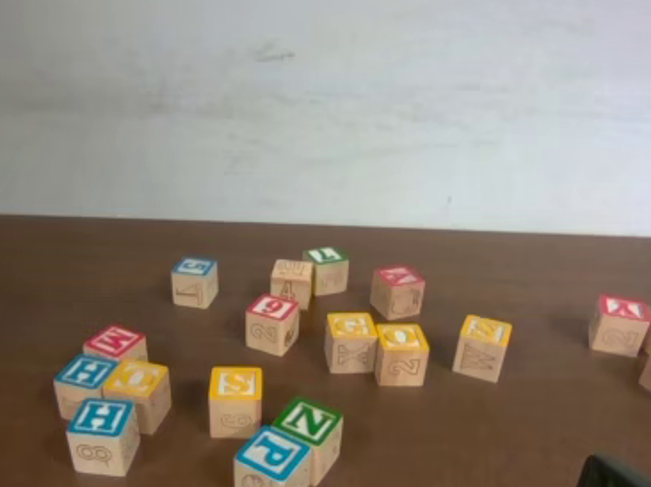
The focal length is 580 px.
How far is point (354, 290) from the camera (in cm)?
49.8
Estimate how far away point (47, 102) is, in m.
0.587
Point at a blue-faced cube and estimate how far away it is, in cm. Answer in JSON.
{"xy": [274, 457], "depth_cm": 29.0}
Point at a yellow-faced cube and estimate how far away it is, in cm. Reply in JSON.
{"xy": [349, 338], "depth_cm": 38.3}
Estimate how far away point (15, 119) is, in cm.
60.0
